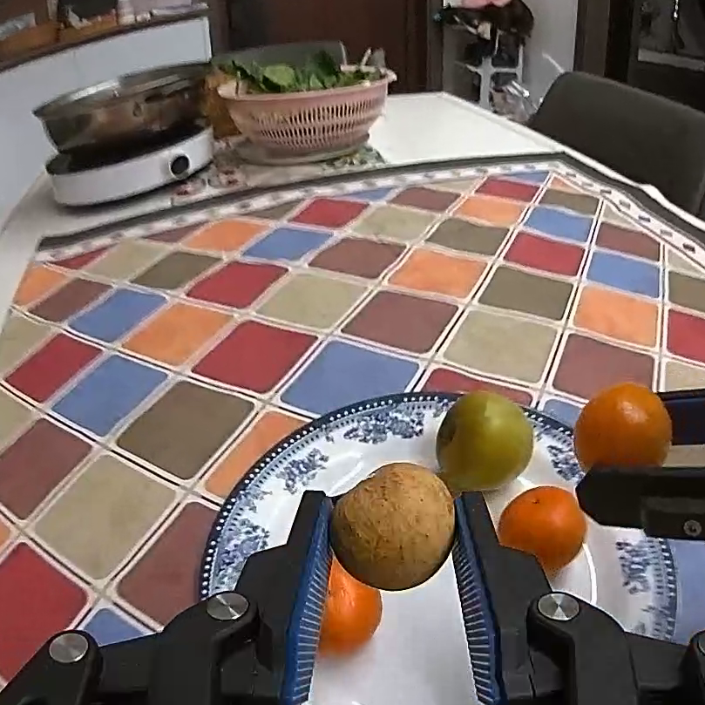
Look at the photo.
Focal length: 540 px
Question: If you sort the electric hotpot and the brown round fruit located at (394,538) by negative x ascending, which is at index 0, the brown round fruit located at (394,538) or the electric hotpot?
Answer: the brown round fruit

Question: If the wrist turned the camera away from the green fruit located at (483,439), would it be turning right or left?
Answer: left

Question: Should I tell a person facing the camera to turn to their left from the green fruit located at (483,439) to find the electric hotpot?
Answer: no

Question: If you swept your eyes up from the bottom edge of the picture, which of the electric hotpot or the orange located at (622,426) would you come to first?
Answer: the orange

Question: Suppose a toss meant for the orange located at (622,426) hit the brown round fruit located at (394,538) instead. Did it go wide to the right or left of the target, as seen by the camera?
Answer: left

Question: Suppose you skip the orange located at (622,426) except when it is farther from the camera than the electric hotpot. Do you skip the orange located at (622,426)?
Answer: yes

